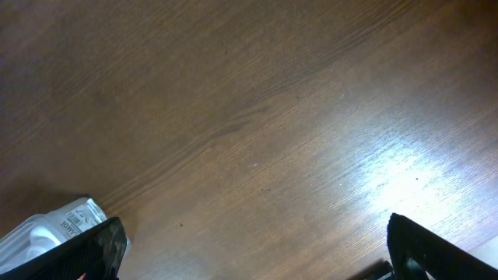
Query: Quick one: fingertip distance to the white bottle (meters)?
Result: 0.327
